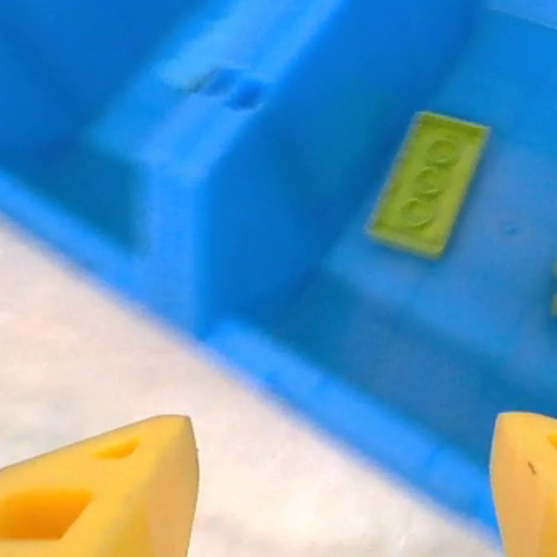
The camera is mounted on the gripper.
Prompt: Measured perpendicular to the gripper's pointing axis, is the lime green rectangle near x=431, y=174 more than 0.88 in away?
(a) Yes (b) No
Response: (a)

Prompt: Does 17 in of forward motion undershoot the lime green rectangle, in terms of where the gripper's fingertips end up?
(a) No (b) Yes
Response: (a)

